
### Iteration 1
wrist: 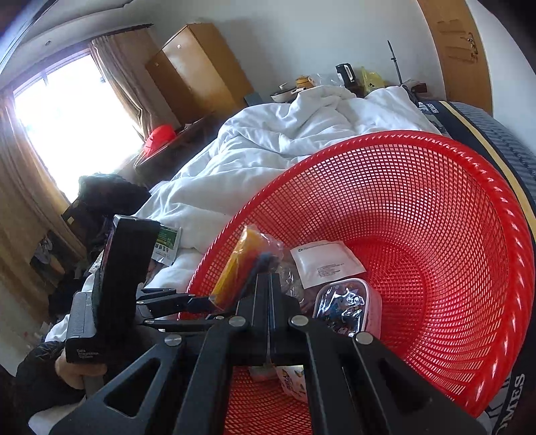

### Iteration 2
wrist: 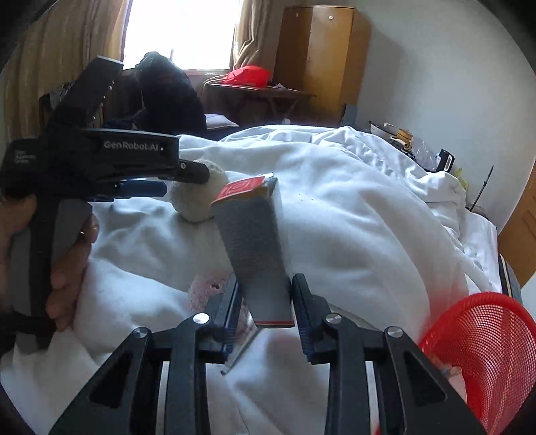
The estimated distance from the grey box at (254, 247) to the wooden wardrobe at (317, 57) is 2303 millimetres.
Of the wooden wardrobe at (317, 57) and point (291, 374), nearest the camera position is point (291, 374).
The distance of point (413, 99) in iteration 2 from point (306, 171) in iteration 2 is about 2293 millimetres.
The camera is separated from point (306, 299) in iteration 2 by 91 millimetres.
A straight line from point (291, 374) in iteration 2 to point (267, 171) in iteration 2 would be 232 millimetres long.
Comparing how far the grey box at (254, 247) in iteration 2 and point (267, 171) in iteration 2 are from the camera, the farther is point (267, 171) in iteration 2.
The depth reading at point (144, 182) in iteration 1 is 1830 millimetres.
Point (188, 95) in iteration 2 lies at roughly 957 millimetres from the camera.
